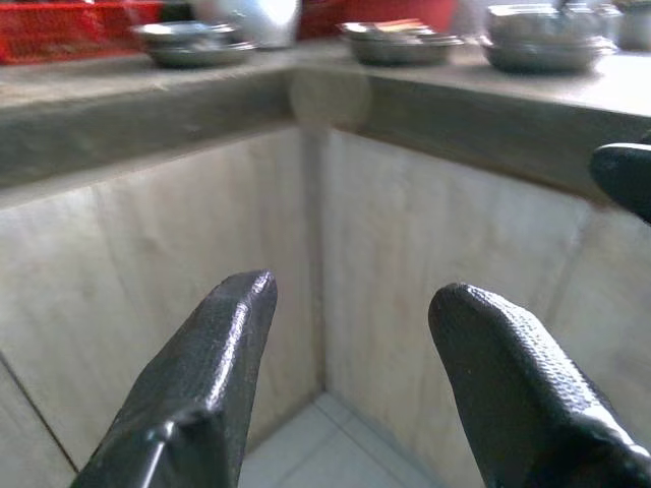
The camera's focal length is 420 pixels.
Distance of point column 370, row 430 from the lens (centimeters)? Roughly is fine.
Point column 370, row 430 appears at a camera distance of 94 cm.

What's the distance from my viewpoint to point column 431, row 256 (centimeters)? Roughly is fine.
The depth of point column 431, row 256 is 61 cm.

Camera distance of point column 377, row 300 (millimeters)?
In this image, the depth of point column 377, row 300 is roughly 762 mm.

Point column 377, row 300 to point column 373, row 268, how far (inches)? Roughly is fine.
A straight line from point column 377, row 300 to point column 373, row 268 would be 3 in long.

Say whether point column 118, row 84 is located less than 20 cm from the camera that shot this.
No.

